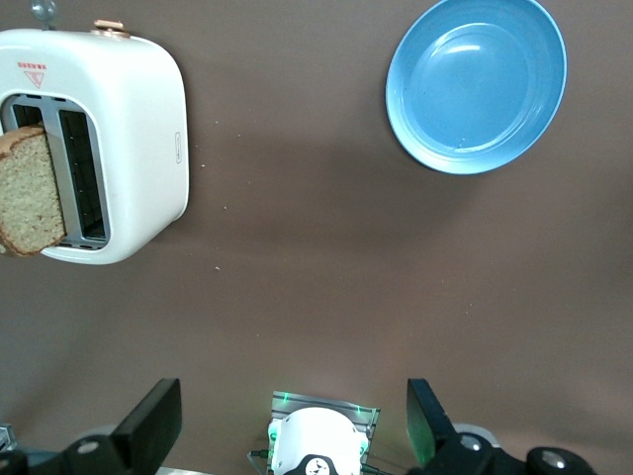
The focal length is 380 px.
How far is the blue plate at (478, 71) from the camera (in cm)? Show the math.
True size ≈ 19.7 cm
Edge pixels: (387, 87), (564, 87)
Size in the image = 564 - 387 = 177 px
Depth = focal length * true size / size in the image = 380 * 19.7 / 177 = 42.3 cm
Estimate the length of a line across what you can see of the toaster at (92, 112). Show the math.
True size ≈ 22.6 cm
Edge pixels: (88, 31), (101, 263)
Size in the image = sqrt((101 - 88)^2 + (263 - 31)^2) = 232 px
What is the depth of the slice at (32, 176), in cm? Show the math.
True size ≈ 11.8 cm
Edge pixels: (32, 126), (32, 254)
Size in the image = 254 - 126 = 128 px
Depth = focal length * true size / size in the image = 380 * 11.8 / 128 = 35.0 cm
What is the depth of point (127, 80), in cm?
35.3
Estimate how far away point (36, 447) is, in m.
0.81
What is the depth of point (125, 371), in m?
0.69
